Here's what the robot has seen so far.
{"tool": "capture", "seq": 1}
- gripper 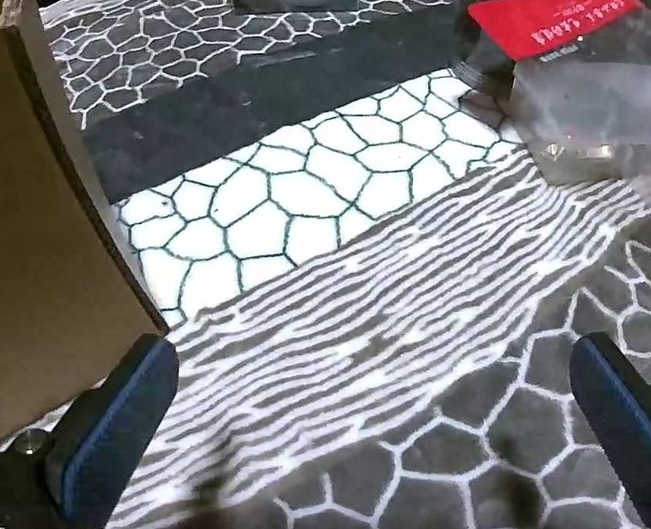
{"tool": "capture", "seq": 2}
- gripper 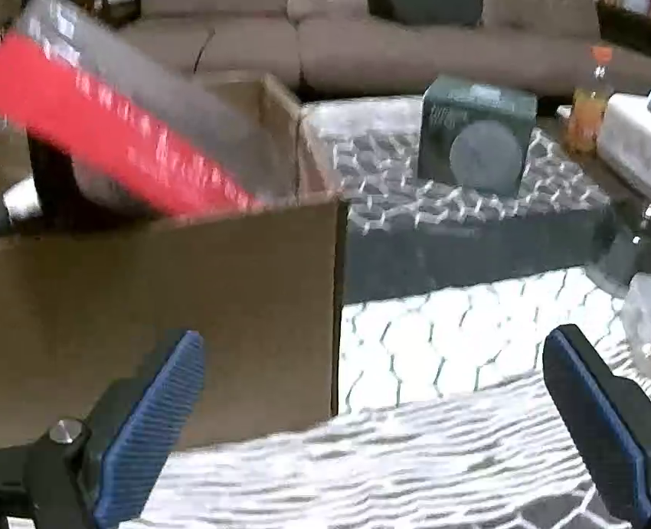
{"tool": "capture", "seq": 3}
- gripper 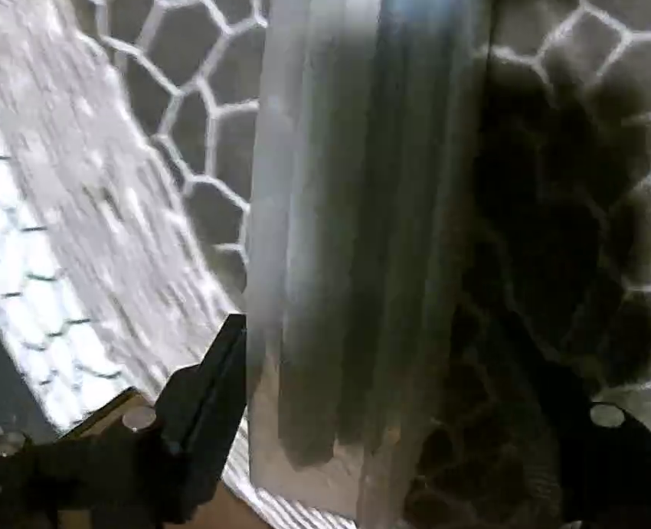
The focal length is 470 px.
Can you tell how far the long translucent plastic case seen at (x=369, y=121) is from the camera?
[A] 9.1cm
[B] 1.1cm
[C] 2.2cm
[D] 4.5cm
[A]
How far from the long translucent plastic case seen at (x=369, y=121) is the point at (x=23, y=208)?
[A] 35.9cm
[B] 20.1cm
[B]
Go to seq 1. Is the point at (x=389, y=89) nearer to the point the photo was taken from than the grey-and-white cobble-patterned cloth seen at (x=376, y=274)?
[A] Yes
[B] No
[B]
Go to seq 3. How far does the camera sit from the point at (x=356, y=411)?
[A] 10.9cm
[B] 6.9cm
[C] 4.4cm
[A]
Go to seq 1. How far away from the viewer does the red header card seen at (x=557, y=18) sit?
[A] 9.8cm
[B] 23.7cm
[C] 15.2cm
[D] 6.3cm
[B]
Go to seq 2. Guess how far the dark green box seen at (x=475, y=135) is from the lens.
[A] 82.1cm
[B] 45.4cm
[B]
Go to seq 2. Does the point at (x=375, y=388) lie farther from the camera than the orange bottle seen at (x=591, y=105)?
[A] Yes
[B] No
[B]
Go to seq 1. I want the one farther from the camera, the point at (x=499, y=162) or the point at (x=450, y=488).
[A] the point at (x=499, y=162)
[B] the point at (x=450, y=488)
[A]
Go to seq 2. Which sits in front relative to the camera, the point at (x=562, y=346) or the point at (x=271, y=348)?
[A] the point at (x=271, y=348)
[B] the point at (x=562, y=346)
[B]
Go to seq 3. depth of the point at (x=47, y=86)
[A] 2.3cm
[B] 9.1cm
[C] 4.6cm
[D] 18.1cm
[D]
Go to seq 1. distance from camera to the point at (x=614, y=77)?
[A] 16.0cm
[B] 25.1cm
[B]
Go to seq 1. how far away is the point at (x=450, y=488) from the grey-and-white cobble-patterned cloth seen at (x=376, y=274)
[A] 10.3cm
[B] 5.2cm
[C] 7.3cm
[A]
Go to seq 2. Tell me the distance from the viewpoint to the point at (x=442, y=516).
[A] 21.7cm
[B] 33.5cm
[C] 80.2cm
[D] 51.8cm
[A]
